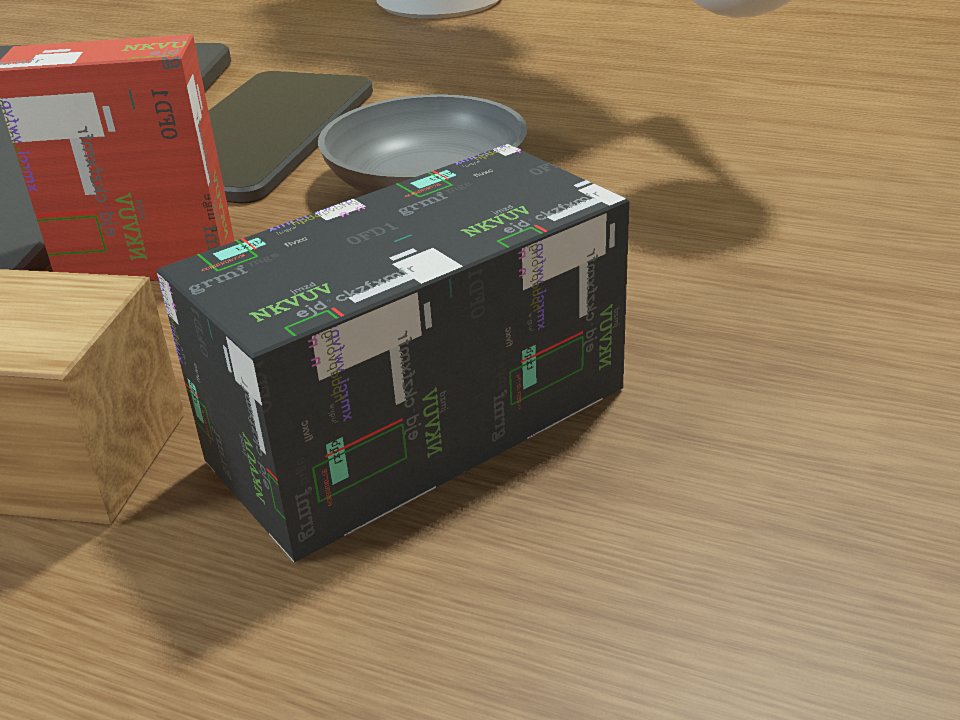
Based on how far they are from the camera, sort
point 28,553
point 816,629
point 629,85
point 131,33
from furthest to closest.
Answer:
point 131,33
point 629,85
point 28,553
point 816,629

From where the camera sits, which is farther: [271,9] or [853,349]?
[271,9]

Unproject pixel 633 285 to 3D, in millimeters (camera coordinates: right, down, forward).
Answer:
(61, -30, 424)

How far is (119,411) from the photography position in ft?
1.059

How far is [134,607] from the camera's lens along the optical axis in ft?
0.967

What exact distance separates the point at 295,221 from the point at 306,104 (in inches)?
11.02

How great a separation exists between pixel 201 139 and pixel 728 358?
21.8cm

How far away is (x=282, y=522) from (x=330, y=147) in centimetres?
25.3

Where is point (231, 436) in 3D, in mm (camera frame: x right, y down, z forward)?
(-72, 22, 308)

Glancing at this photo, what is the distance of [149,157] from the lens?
16.32 inches

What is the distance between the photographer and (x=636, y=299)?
1.362ft

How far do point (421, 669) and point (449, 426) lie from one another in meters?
0.076

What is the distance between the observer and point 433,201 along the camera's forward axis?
0.331 meters

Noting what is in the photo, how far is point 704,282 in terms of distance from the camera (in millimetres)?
423

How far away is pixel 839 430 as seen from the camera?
0.343 m

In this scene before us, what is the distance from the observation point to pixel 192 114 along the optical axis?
406 mm

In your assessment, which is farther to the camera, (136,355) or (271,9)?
(271,9)
